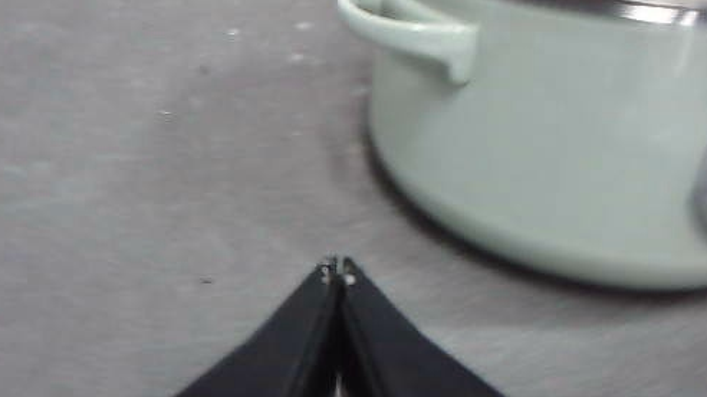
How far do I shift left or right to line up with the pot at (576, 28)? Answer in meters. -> 0.085m to the right, more or less.
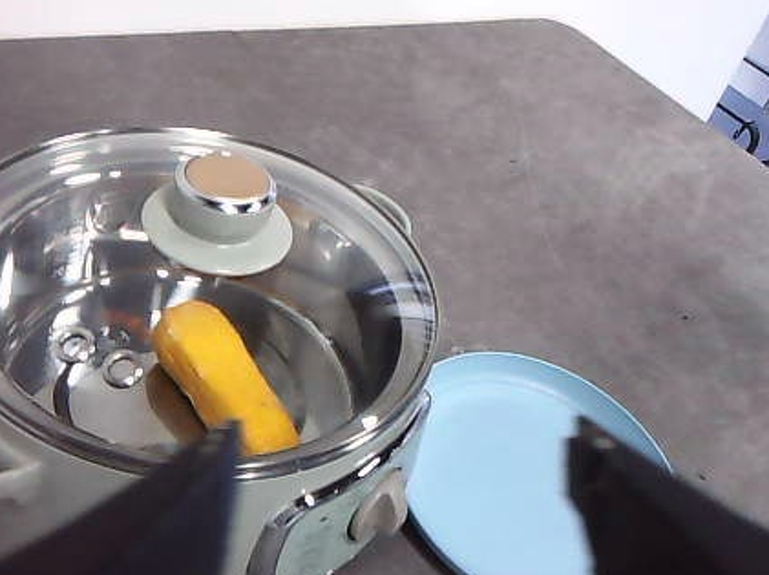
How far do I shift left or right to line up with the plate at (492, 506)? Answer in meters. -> 0.052m to the right, more or less.
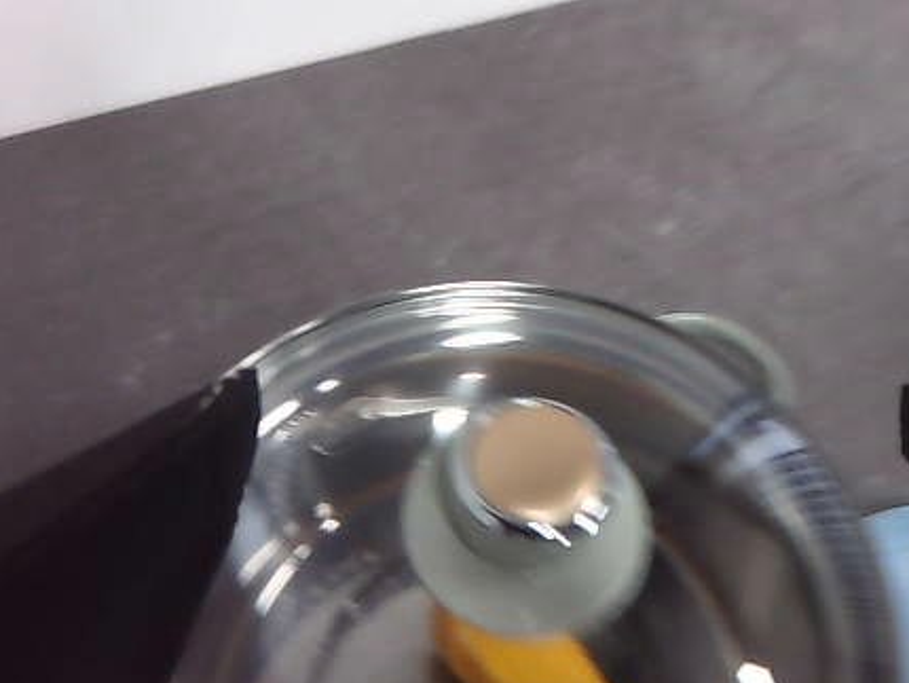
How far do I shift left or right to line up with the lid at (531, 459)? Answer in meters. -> 0.015m to the left, more or less.
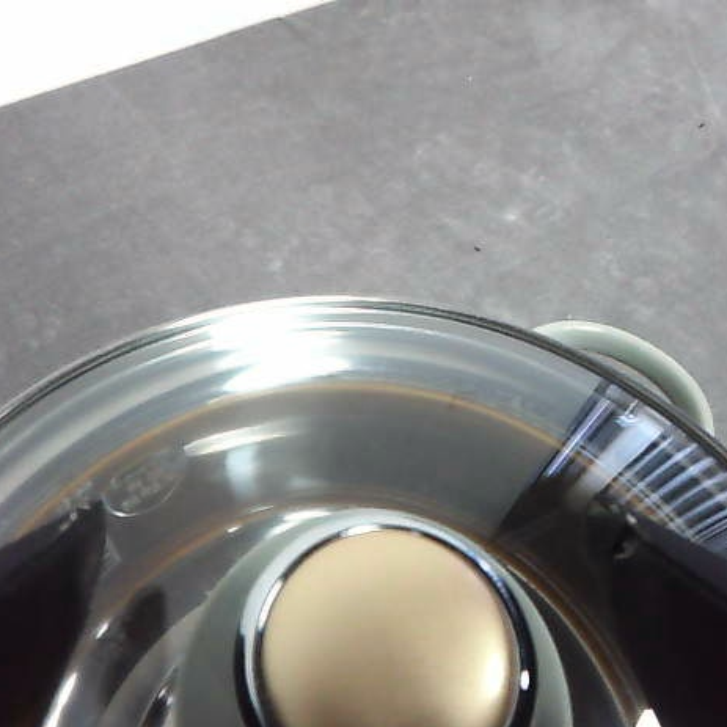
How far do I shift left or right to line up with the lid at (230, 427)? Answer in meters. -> 0.035m to the left, more or less.
